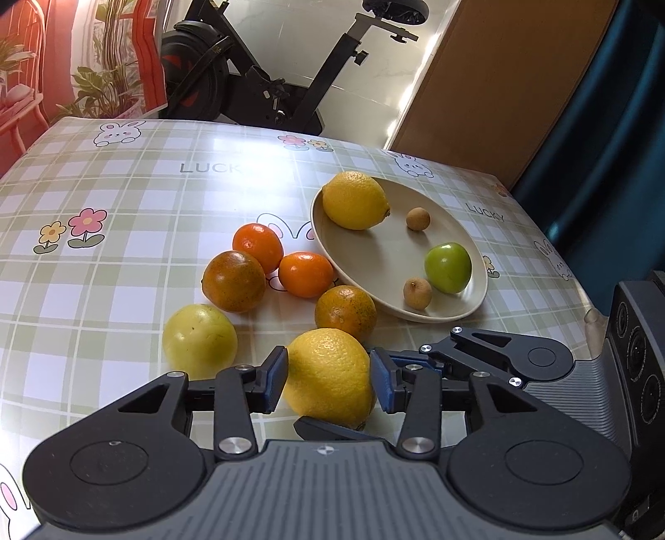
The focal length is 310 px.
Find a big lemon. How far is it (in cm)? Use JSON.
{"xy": [328, 385], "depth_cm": 14.0}
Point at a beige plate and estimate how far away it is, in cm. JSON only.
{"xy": [375, 259], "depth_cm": 29.0}
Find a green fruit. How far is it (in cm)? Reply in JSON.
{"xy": [447, 261], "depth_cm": 26.5}
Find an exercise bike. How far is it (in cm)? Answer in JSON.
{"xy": [197, 51], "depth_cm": 80.3}
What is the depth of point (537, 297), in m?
0.35
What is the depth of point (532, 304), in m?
0.34
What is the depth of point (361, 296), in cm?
21.1
